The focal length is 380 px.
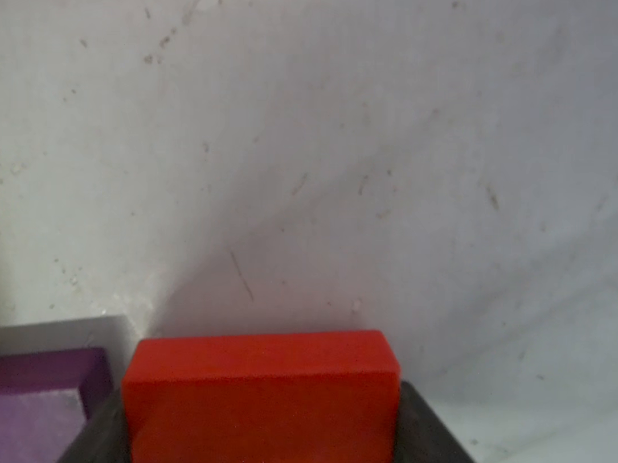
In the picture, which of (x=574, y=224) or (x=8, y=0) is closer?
(x=8, y=0)

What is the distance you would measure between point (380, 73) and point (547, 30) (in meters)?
0.036

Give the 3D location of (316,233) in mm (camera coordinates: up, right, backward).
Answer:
(0, 1, -97)

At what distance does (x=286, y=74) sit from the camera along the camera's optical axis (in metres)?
0.085

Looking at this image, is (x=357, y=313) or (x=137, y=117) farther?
(x=357, y=313)

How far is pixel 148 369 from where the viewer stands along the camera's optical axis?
0.282 ft

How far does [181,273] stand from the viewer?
0.097m

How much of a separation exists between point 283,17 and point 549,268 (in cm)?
8.6

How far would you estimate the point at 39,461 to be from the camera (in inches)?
3.72

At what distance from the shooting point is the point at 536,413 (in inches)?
4.65

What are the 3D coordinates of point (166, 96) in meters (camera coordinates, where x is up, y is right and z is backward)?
(0.030, -0.033, -0.084)

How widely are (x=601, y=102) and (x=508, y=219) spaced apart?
0.031m

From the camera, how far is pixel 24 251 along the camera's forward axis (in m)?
0.092

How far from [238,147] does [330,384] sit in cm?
5.3

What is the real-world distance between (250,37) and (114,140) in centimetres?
4.0

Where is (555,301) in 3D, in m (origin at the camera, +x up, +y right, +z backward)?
(-0.016, 0.061, -0.108)

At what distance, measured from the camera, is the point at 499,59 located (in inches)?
3.46

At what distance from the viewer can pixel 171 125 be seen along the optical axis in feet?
0.281

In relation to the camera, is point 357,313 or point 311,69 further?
point 357,313

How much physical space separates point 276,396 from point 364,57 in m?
0.072

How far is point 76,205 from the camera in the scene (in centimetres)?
9.0
